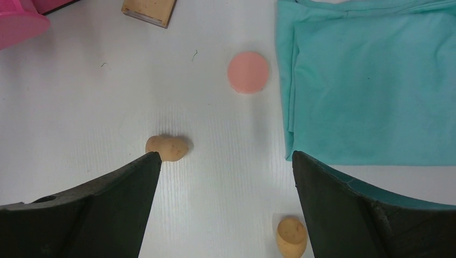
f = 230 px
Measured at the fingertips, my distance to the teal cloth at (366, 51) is 26cm.
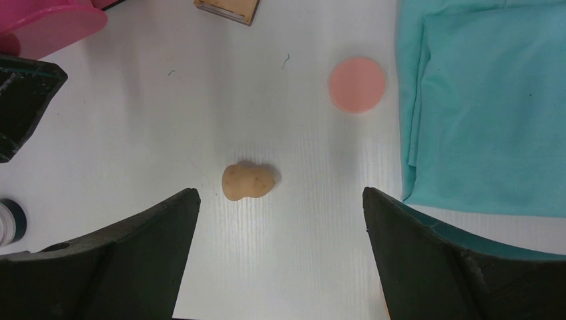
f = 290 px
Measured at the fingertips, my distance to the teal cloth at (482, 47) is 24cm.
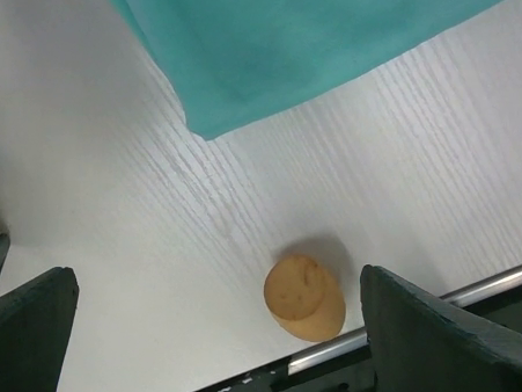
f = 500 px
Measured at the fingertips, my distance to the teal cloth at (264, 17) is 12cm.
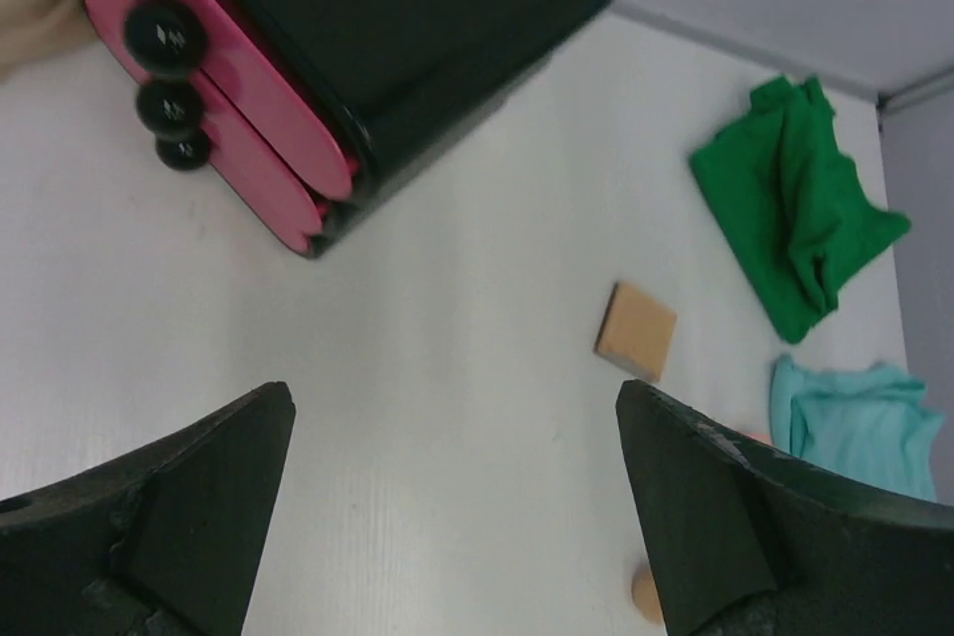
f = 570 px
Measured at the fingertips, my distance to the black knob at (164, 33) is 18cm.
